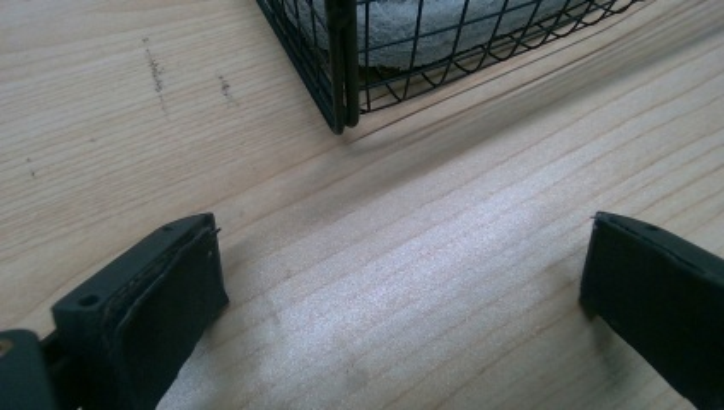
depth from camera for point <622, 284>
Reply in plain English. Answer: From where the picture was taken, point <622, 284> is about 7.5 centimetres away.
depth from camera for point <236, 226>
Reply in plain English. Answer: From where the picture was taken, point <236, 226> is about 10.6 centimetres away.
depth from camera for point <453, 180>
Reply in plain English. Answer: From where the picture was taken, point <453, 180> is about 11.2 centimetres away.
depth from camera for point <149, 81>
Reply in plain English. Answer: From where the picture was taken, point <149, 81> is about 13.1 centimetres away.
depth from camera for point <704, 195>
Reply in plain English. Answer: From where the picture was taken, point <704, 195> is about 10.9 centimetres away.
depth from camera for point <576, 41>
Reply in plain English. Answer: From where the picture was taken, point <576, 41> is about 13.8 centimetres away.
